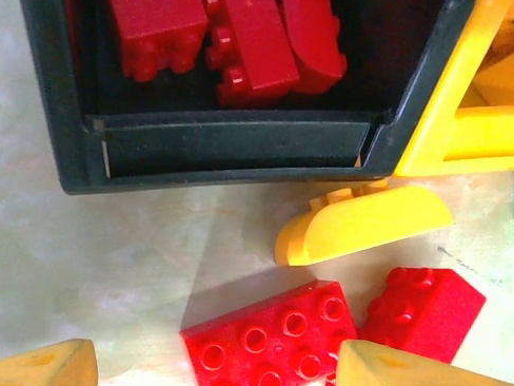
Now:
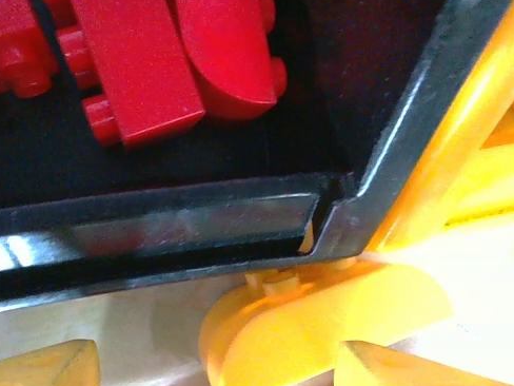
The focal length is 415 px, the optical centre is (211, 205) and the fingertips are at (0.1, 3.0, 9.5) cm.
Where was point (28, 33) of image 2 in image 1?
[202, 26]
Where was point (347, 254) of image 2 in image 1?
[384, 171]
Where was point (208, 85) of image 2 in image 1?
[301, 63]
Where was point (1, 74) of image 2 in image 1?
[181, 49]
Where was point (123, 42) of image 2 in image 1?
[254, 34]
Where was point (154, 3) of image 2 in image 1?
[273, 14]
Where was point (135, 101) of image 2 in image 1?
[259, 67]
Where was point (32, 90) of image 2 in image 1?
[183, 67]
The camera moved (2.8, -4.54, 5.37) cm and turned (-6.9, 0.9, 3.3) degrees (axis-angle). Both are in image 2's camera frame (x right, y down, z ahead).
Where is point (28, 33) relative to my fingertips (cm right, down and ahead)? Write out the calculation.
Same point in image 1: (202, 26)
Lens distortion: small
With the camera's turn undone = (202, 26) rotated by (6.9, -0.9, -3.3) degrees = (182, -36)
Shift in x = 182 - 28 = 154 px
Pixels from centre = 182 - 211 = -29 px
Depth = (focal length × move right - pixels from centre × move ahead) / shift = (415 × 2.8 - (-29) × 5.37) / 154 = (1162 - (-155.73)) / 154 = 1317.73 / 154 = 8.6 cm
Right of the camera = (x - centre x) × depth / focal length = (28 - 211) × 8.6 / 415 = -3.8 cm
Down from the camera = (y - centre y) × depth / focal length = (33 - 205) × 8.6 / 415 = -3.6 cm
From the fingertips = (right, down, depth) - fingertips = (-3.8, -3.6, 8.6) - (0.1, 3.0, 9.5) = (-3.9, -6.6, -0.9) cm
Between the fingers? no
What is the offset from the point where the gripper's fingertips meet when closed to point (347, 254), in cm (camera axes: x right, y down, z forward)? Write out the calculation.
Same point in image 1: (384, 171)
Lens distortion: small
With the camera's turn undone = (384, 171) rotated by (6.9, -0.9, -3.3) degrees = (376, 110)
Shift in y = 110 - 254 = -144 px
Pixels from centre = 110 - 205 = -95 px
Depth = (focal length × move down - pixels from centre × move ahead) / shift = (415 × (-4.54) - (-95) × 5.37) / (-144) = (-1884.1 - (-510.15)) / (-144) = -1373.95 / (-144) = 9.5 cm
Right of the camera = (x - centre x) × depth / focal length = (347 - 211) × 9.5 / 415 = 3.1 cm
Down from the camera = (y - centre y) × depth / focal length = (254 - 205) × 9.5 / 415 = 1.1 cm
From the fingertips = (right, down, depth) - fingertips = (3.1, 1.1, 9.5) - (0.1, 3.0, 9.5) = (3.0, -1.9, 0.0) cm
Between the fingers? maybe
